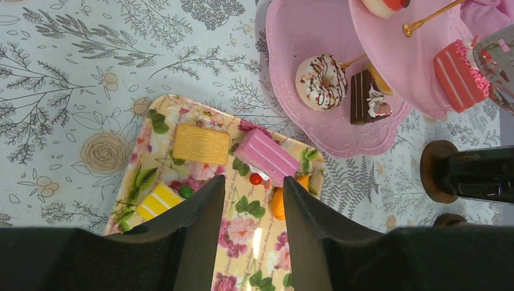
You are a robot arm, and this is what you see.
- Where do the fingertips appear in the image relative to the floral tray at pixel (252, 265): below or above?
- above
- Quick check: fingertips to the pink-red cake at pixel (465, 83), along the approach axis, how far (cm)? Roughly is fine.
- 14 cm
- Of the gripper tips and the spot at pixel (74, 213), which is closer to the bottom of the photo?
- the spot at pixel (74, 213)
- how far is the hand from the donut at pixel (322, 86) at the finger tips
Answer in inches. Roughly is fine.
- 8 in
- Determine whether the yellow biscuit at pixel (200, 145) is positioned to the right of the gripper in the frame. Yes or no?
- no
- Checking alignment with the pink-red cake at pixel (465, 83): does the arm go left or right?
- right
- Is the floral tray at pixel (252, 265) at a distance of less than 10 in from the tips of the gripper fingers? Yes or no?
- yes
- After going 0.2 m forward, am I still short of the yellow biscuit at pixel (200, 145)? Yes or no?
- no
